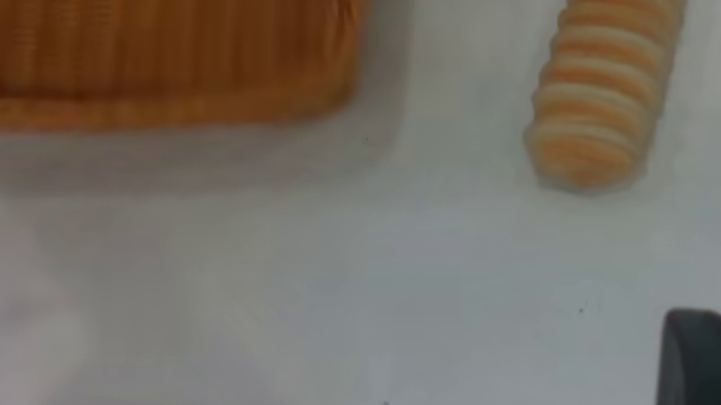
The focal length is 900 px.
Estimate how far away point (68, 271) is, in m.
0.486
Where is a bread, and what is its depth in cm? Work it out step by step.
Position in the image: (602, 84)
Edge pixels: (551, 44), (667, 80)
Size in the image = √((667 − 551)² + (80 − 44)²) = 121 px
Physical size ≈ 6.2 cm
Distance from the camera = focal length × physical size ÷ size in the image = 900 × 6.2 ÷ 121 = 46.1 cm
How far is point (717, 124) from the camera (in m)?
0.475
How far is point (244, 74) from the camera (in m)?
0.514
